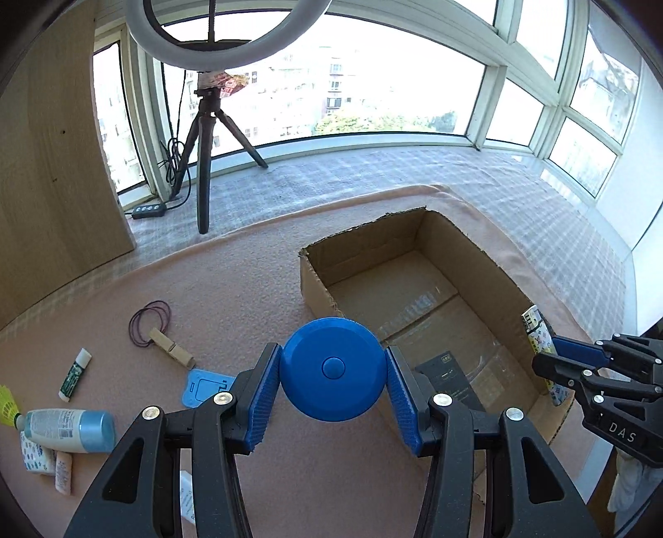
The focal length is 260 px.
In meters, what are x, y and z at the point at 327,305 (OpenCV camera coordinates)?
(-0.003, 0.017, 0.184)

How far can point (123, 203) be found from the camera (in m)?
0.325

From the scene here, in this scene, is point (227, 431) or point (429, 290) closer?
point (227, 431)

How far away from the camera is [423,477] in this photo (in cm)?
15.4

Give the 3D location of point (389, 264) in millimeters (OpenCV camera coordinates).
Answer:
(65, -20, 287)

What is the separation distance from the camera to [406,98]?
0.499m

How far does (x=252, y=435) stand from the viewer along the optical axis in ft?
0.223

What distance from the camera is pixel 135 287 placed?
242 millimetres

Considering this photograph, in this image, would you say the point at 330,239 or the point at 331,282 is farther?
the point at 331,282

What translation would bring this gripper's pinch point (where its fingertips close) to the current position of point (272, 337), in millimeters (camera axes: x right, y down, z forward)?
(-55, 16, 97)

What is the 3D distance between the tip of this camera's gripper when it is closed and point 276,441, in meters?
0.109

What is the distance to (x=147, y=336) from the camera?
208 mm

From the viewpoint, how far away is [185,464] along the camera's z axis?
5.62 inches

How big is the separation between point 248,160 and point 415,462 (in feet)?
1.661

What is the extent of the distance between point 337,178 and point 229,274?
0.857 ft

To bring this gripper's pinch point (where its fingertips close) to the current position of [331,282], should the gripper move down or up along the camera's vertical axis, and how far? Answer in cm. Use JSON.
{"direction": "up", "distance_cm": 3.4}

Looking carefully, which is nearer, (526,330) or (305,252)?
(526,330)

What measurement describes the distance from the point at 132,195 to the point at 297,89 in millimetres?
369

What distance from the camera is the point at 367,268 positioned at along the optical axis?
0.914 feet

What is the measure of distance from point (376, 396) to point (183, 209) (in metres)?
0.386

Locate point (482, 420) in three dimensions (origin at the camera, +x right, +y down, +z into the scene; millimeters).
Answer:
(51, 48, 66)

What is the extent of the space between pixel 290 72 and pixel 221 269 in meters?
0.391

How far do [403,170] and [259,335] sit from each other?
0.424 metres

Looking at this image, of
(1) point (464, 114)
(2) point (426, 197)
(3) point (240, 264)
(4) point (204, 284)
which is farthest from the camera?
(1) point (464, 114)

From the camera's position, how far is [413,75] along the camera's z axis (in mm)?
451

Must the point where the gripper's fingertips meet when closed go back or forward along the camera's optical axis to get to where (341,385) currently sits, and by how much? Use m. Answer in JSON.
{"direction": "back", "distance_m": 0.026}

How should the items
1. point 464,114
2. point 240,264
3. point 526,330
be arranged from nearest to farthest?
point 526,330 → point 240,264 → point 464,114
